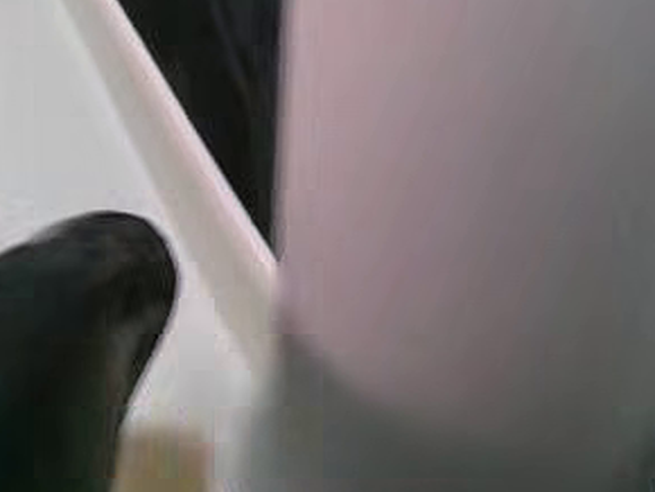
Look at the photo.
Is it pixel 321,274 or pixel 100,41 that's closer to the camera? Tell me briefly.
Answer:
That's pixel 321,274.
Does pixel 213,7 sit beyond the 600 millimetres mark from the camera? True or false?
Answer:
False.
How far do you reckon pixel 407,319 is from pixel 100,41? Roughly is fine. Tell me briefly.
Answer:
Roughly 224 millimetres.
